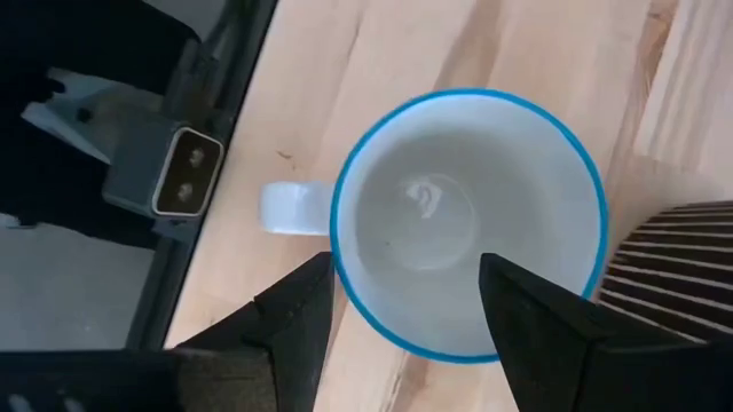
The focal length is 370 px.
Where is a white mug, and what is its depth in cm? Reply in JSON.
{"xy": [470, 181], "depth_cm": 15.5}
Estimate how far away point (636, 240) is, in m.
0.209
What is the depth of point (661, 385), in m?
0.048
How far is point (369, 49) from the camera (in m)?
0.221
